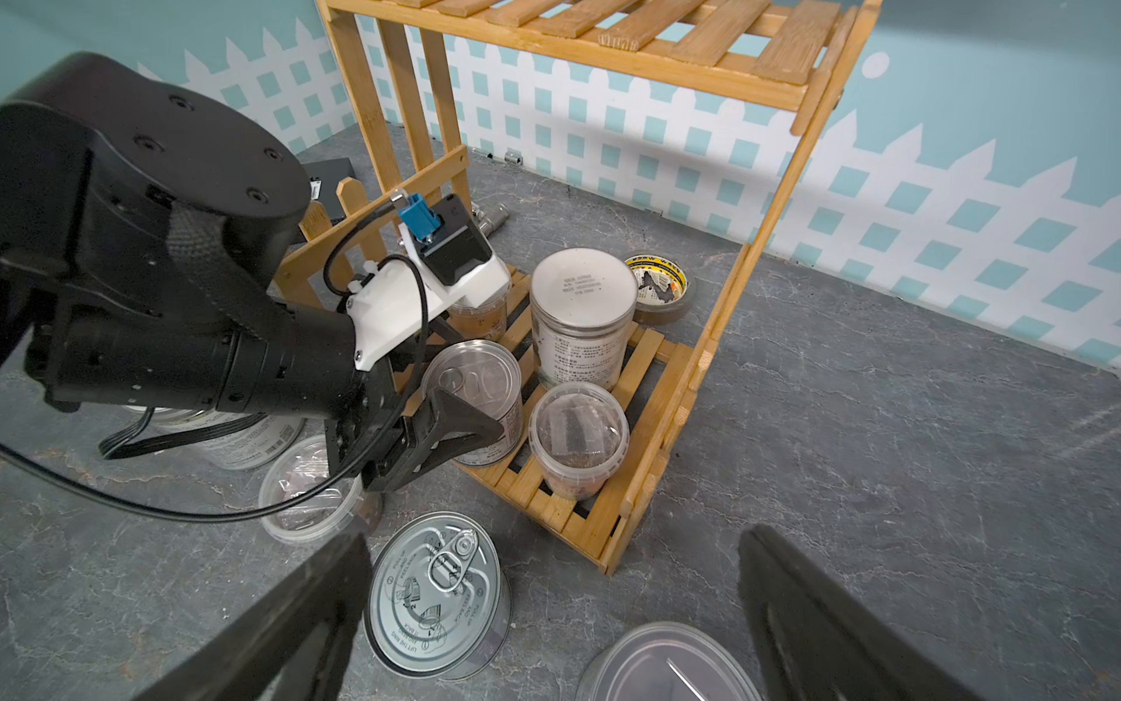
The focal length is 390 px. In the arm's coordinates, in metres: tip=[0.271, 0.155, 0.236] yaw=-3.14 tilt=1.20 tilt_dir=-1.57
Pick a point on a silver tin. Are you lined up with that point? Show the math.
Silver tin: pixel (438, 611)
Where the gripper would land if it went straight down: (550, 663)
Offset right in the picture ≈ -0.061 m
Offset up in the picture ≈ 0.014 m
Picture right, in the arm's axes = (cos(yaw), sin(yaw)) = (cos(-3.14), sin(-3.14)) = (-1.000, -0.002)
Picture up, in the arm's axes = (-sin(yaw), cos(yaw)) = (0.002, -1.000)
Move = offset right × picture right + offset up × picture up = -0.061 × (-1.000, -0.002) + 0.014 × (0.002, -1.000) = (0.061, -0.014) m
Goal = tip + move = (0.271, 0.155) + (0.061, -0.014) = (0.332, 0.141) m
Distance to move = √(0.061² + (-0.014)²) = 0.063 m
Lined up (within 0.02 m)? 0.063 ≥ 0.02, so no
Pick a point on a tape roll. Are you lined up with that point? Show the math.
Tape roll: pixel (667, 288)
Where the gripper would land if it went straight down: (550, 663)
Offset right in the picture ≈ 0.137 m
Offset up in the picture ≈ 0.334 m
Picture right, in the arm's axes = (cos(yaw), sin(yaw)) = (cos(-3.14), sin(-3.14)) = (-1.000, -0.002)
Picture up, in the arm's axes = (-sin(yaw), cos(yaw)) = (0.002, -1.000)
Move = offset right × picture right + offset up × picture up = 0.137 × (-1.000, -0.002) + 0.334 × (0.002, -1.000) = (-0.136, -0.334) m
Goal = tip + move = (0.271, 0.155) + (-0.136, -0.334) = (0.135, -0.179) m
Distance to move = √((-0.136)² + (-0.334)²) = 0.361 m
Lined up (within 0.02 m)? 0.361 ≥ 0.02, so no
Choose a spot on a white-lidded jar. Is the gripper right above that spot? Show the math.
White-lidded jar: pixel (581, 288)
Where the gripper would land if it went straight down: (550, 663)
Offset right in the picture ≈ 0.021 m
Offset up in the picture ≈ 0.210 m
Picture right, in the arm's axes = (cos(yaw), sin(yaw)) = (cos(-3.14), sin(-3.14)) = (-1.000, -0.002)
Picture up, in the arm's axes = (-sin(yaw), cos(yaw)) = (0.002, -1.000)
Move = offset right × picture right + offset up × picture up = 0.021 × (-1.000, -0.002) + 0.210 × (0.002, -1.000) = (-0.021, -0.210) m
Goal = tip + move = (0.271, 0.155) + (-0.021, -0.210) = (0.250, -0.055) m
Distance to move = √((-0.021)² + (-0.210)²) = 0.211 m
Lined up (within 0.02 m)? 0.211 ≥ 0.02, so no
